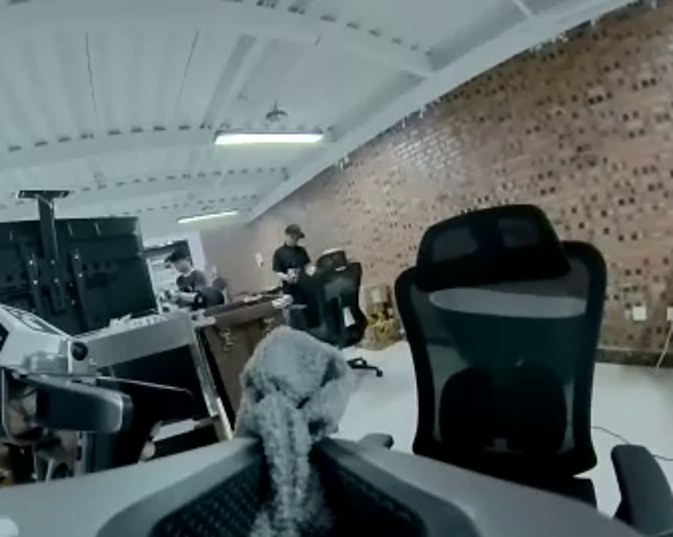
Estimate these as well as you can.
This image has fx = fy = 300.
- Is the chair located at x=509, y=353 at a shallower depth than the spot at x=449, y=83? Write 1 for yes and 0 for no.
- 1
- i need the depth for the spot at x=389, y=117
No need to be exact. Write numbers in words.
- eleven feet
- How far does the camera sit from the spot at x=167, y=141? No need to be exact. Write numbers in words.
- nine feet
